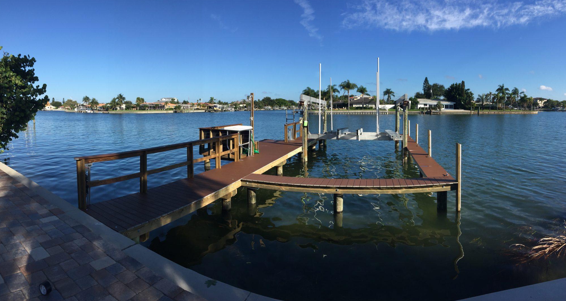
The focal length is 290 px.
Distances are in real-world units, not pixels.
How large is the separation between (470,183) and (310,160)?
8583 mm

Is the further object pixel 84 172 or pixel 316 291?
pixel 84 172

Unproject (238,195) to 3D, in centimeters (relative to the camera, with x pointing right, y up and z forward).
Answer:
(-158, -160, 1056)

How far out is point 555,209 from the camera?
8.90m

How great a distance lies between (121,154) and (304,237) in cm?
469

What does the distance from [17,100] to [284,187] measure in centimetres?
854

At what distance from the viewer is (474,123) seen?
174ft

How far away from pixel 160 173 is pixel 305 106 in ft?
29.1

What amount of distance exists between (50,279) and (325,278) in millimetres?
4157

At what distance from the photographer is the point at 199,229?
782cm

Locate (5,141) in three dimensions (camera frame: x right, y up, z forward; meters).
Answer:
(-9.12, 0.30, 9.74)

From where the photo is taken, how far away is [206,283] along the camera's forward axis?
3.57 meters

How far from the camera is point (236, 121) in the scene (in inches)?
3063

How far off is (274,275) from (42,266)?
3.54 meters

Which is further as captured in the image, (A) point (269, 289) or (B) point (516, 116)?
(B) point (516, 116)

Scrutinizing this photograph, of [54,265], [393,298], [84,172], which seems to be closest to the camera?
[54,265]

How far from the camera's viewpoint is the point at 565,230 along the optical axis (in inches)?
291

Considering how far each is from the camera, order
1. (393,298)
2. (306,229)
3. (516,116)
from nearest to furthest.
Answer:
(393,298) → (306,229) → (516,116)

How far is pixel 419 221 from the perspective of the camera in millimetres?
8450

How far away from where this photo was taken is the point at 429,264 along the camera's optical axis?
19.7 feet

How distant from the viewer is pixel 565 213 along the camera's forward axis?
8547mm

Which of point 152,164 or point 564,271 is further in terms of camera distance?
point 152,164

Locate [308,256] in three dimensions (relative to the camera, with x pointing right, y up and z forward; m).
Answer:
(0.55, -2.29, 6.35)
